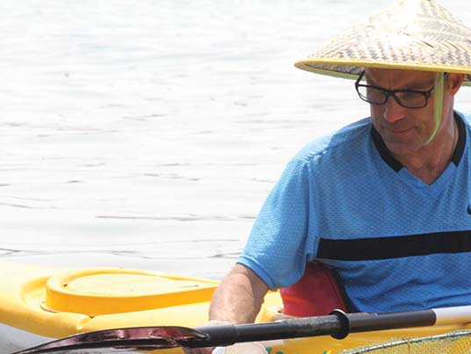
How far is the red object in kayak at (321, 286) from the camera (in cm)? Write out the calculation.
Edge pixels: (282, 309), (355, 309)
True size ≈ 22.2 cm
Size in the image = 355 - 282 = 73 px
Focal length ≈ 2880 px
Distance = focal length × true size / size in the image = 2880 × 22.2 / 73 = 875.8 cm
